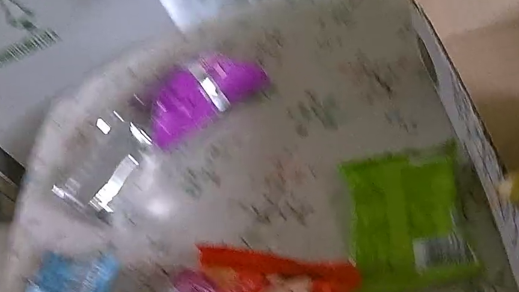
The green packet at <409, 244> would end up on which side, right or left, if the picture were turned through 360°?
a) left b) right

b)

Going by the picture, should the green packet at <409, 244> be shifted right or left to make it more off-centre?
a) right b) left

a)

